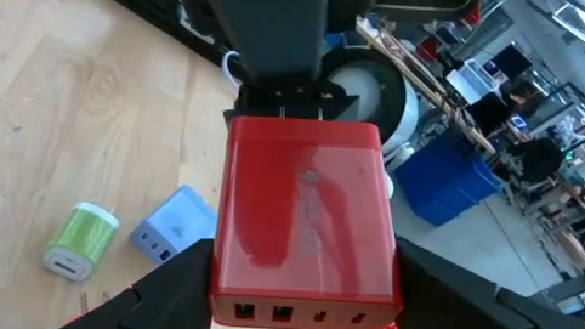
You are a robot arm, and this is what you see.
Of the two, the ports at (288, 313) and the point at (518, 170), which is closest to the camera?
A. the ports at (288, 313) B. the point at (518, 170)
-> A
Let me know the depth of the point at (154, 149).
A. 199 mm B. 122 mm C. 327 mm D. 74 mm
-> C
Find the depth of the point at (367, 135).
A. 244 mm B. 111 mm C. 23 mm D. 51 mm
-> B
Estimate how far from the lens the point at (552, 118) is.
A. 4863 mm B. 8754 mm
-> A
